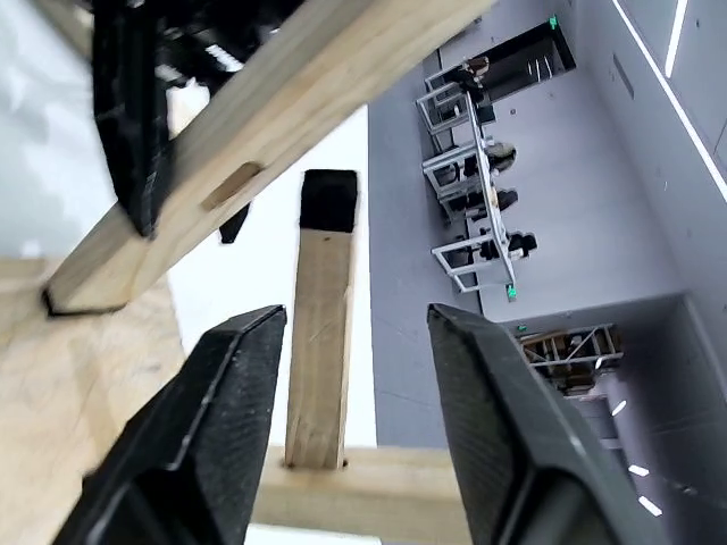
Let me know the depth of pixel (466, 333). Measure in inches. 2.8 inches
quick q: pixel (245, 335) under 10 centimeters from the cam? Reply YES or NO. YES
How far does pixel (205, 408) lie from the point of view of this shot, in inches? 2.3 inches
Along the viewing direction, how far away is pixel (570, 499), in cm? 5.6 centimeters
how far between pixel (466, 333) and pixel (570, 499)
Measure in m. 0.032 meters
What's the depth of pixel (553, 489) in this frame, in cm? 5.7 centimeters
